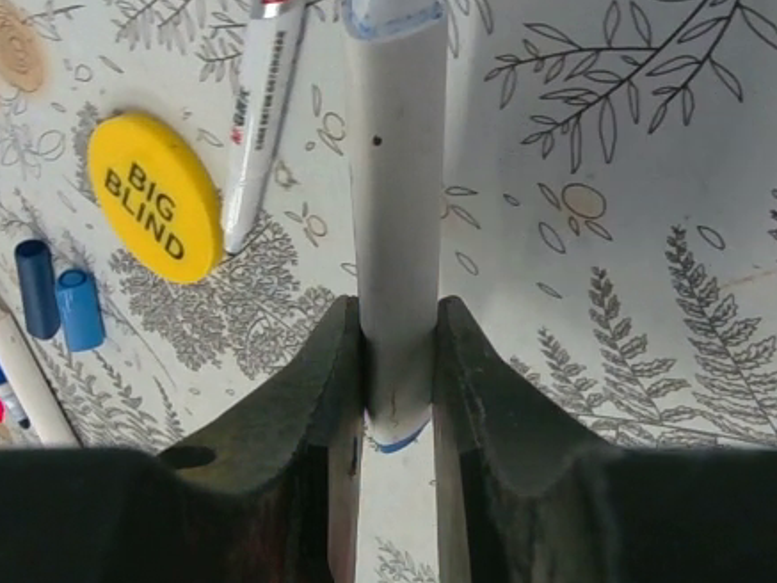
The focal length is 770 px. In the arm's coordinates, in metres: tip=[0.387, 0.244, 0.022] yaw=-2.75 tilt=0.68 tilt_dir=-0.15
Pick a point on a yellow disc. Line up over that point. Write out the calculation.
Yellow disc: at (153, 187)
Where the gripper would land: (449, 268)
Error right in the picture ≈ -0.088 m
Error up in the picture ≈ -0.005 m, after correcting for the viewing angle (in raw pixels, the point is above the landing spot)
Picture right, in the arm's axes = (cos(yaw), sin(yaw)) = (cos(-2.75), sin(-2.75)) = (-0.924, -0.382)
Picture up, in the arm's axes = (-sin(yaw), cos(yaw)) = (0.382, -0.924)
Move = error right × picture right + error up × picture up = -0.088 × (-0.924, -0.382) + (-0.005) × (0.382, -0.924) = (0.079, 0.038) m
Target = tip + move = (0.387, 0.244) + (0.079, 0.038) = (0.466, 0.282) m
Length of the move = √(0.079² + 0.038²) = 0.088 m
Lined up before the move (within 0.02 m)? 0.088 ≥ 0.02, so no
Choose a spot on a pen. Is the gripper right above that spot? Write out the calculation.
Pen: at (393, 13)
Where the gripper would land: (449, 268)
Error right in the picture ≈ 0.017 m, after correcting for the viewing angle (in raw pixels, the point is left of the landing spot)
Error up in the picture ≈ 0.067 m
Picture right, in the arm's axes = (cos(yaw), sin(yaw)) = (cos(-2.75), sin(-2.75)) = (-0.924, -0.382)
Picture up, in the arm's axes = (-sin(yaw), cos(yaw)) = (0.382, -0.924)
Move = error right × picture right + error up × picture up = 0.017 × (-0.924, -0.382) + 0.067 × (0.382, -0.924) = (0.010, -0.068) m
Target = tip + move = (0.387, 0.244) + (0.010, -0.068) = (0.397, 0.176) m
Length of the move = √(0.010² + (-0.068)²) = 0.069 m
Lined up (within 0.02 m)? 0.069 ≥ 0.02, so no
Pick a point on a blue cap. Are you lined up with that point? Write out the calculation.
Blue cap: at (73, 285)
Where the gripper would land: (449, 268)
Error right in the picture ≈ -0.146 m
Error up in the picture ≈ -0.060 m
Picture right, in the arm's axes = (cos(yaw), sin(yaw)) = (cos(-2.75), sin(-2.75)) = (-0.924, -0.382)
Picture up, in the arm's axes = (-sin(yaw), cos(yaw)) = (0.382, -0.924)
Move = error right × picture right + error up × picture up = -0.146 × (-0.924, -0.382) + (-0.060) × (0.382, -0.924) = (0.112, 0.111) m
Target = tip + move = (0.387, 0.244) + (0.112, 0.111) = (0.499, 0.355) m
Length of the move = √(0.112² + 0.111²) = 0.158 m
Lined up (within 0.02 m)? 0.158 ≥ 0.02, so no
